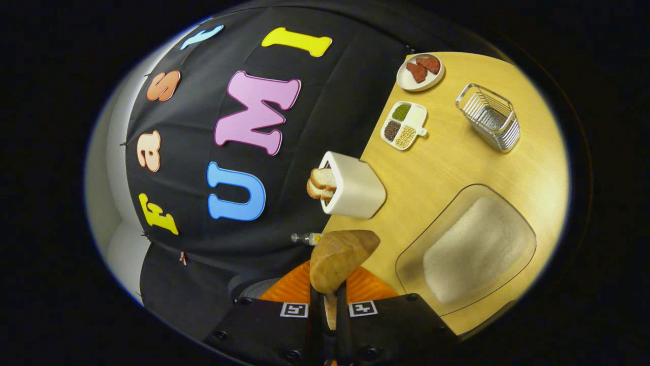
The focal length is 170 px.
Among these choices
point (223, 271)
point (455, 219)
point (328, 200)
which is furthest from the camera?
point (223, 271)

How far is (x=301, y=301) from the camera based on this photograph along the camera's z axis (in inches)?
2.77

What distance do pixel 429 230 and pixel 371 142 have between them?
41.4 centimetres

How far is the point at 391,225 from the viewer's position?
41.4 centimetres

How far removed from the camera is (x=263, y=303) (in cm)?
6.1

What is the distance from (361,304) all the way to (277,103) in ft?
2.218

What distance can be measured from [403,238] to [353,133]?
0.507m

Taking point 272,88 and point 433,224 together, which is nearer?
point 433,224

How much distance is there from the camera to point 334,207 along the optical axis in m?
0.419

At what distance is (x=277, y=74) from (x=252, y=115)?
0.214m

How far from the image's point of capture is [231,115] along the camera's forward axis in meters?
0.512

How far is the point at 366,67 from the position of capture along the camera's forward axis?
0.509m

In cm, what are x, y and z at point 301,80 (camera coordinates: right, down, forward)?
(-9.6, -47.4, 50.3)

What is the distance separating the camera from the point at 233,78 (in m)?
0.432

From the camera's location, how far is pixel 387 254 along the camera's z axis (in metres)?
0.397

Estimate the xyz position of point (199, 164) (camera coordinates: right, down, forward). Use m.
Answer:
(-0.568, -0.112, 0.566)

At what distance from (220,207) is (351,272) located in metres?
0.801

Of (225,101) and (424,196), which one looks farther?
(225,101)

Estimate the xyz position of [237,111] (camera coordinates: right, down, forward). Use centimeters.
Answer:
(-34.9, -33.9, 51.2)

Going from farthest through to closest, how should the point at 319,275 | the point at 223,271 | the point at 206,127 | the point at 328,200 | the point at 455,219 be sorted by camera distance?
the point at 223,271
the point at 206,127
the point at 328,200
the point at 455,219
the point at 319,275

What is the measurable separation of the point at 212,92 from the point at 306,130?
474 mm

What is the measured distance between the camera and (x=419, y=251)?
12.07 inches

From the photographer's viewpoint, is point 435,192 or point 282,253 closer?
point 435,192
